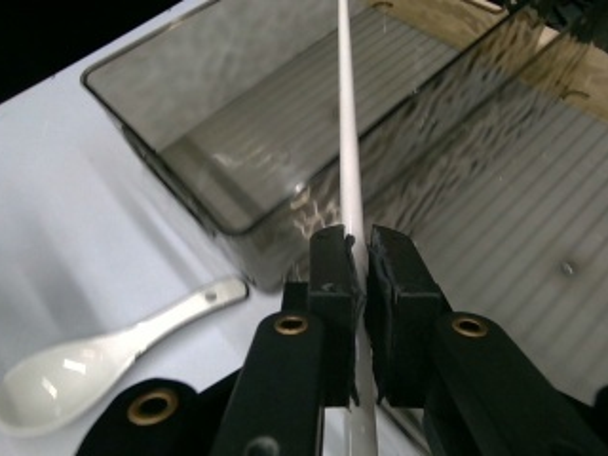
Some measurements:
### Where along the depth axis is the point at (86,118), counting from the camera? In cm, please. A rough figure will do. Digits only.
34

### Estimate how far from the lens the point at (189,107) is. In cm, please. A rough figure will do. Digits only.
30

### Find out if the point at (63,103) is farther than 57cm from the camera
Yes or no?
no

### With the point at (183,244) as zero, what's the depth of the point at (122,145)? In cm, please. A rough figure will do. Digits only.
5

